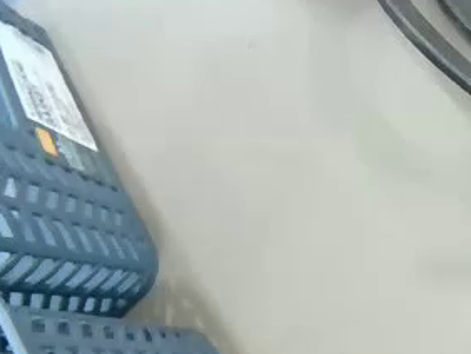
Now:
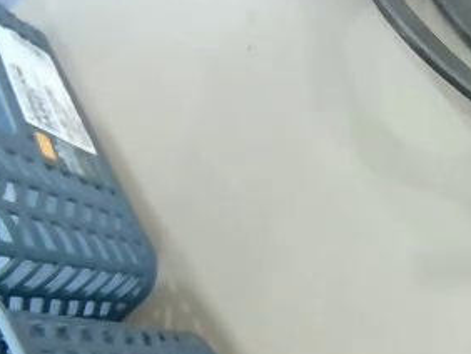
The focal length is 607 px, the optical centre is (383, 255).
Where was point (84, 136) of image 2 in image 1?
[85, 132]
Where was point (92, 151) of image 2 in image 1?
[93, 147]
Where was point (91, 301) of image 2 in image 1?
[91, 297]
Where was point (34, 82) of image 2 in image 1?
[35, 78]
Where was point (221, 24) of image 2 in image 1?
[223, 21]
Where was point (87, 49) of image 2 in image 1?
[89, 46]
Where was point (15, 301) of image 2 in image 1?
[16, 297]
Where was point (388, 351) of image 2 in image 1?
[389, 349]
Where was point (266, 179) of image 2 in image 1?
[267, 176]
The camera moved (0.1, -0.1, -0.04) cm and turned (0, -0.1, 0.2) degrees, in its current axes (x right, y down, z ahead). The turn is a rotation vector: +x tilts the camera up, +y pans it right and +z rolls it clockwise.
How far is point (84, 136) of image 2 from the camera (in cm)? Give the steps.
Same point in image 1: (85, 132)
Lens distortion: too large to triangulate
Depth by eye: about 28.0 cm
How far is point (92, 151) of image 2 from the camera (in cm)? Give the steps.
Same point in image 1: (93, 147)
Lens distortion: too large to triangulate
Depth by eye: about 28.1 cm
